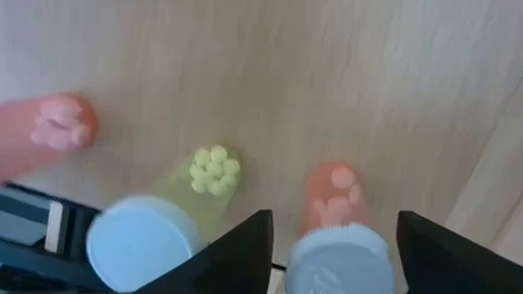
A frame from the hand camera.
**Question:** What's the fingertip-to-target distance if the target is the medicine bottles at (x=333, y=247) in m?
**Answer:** 0.033 meters

